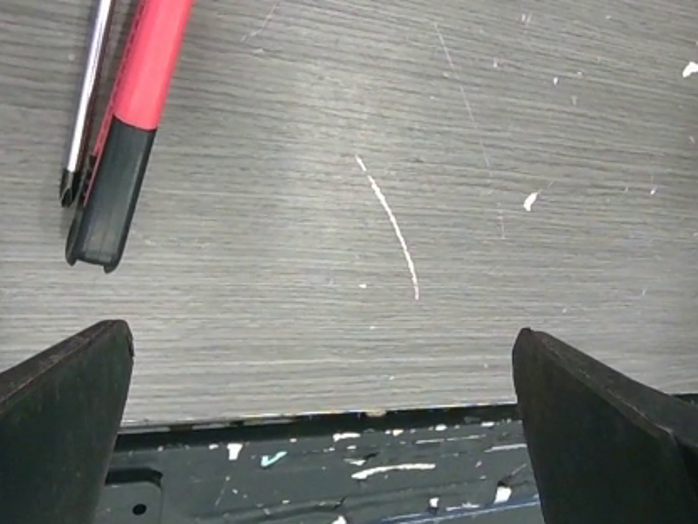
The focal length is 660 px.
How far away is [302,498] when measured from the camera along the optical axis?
13.04 inches

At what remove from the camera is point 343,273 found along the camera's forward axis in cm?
29.3

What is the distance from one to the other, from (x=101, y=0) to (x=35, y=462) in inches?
6.43

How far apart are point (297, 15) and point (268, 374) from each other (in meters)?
0.153

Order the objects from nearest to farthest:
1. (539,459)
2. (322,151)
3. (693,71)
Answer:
1. (539,459)
2. (322,151)
3. (693,71)

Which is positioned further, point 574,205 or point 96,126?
point 574,205

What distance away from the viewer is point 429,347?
32.8 centimetres

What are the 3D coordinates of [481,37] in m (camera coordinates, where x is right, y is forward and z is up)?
(0.055, 0.276, 0.094)

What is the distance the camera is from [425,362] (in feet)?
1.086

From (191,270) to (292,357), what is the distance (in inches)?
2.55

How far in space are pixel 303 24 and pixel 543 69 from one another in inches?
4.51

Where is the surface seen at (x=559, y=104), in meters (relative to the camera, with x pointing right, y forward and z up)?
(0.097, 0.305, 0.073)

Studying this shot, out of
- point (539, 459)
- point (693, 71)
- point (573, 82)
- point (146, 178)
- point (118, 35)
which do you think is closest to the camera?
point (539, 459)

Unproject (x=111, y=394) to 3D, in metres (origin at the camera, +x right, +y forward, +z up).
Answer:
(-0.049, 0.134, -0.027)

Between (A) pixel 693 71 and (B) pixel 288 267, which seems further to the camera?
(A) pixel 693 71

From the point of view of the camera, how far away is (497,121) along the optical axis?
0.968ft

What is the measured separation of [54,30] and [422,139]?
14.9 centimetres

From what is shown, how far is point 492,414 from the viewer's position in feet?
1.203

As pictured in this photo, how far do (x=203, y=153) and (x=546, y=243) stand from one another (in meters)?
0.179

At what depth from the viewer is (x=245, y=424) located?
0.308 metres

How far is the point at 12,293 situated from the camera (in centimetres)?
24.0

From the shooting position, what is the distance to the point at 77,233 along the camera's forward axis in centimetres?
22.0

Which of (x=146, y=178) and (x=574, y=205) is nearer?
(x=146, y=178)
